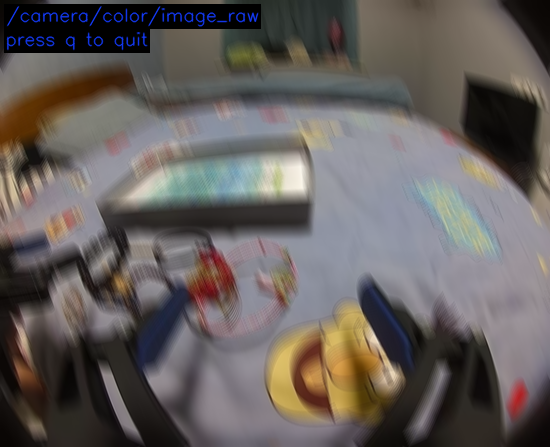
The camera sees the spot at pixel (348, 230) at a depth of 20.1 centimeters.
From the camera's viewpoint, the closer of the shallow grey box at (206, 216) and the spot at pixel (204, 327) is the spot at pixel (204, 327).
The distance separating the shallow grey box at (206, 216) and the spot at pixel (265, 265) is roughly 8.3 centimeters.
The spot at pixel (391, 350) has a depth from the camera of 6.6 centimeters.
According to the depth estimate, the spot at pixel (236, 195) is 27.3 centimeters from the camera.
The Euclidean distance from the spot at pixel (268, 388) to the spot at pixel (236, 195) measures 22.6 centimeters.
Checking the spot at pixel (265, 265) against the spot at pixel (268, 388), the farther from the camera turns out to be the spot at pixel (265, 265).
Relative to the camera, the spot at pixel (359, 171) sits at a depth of 30.5 centimeters.
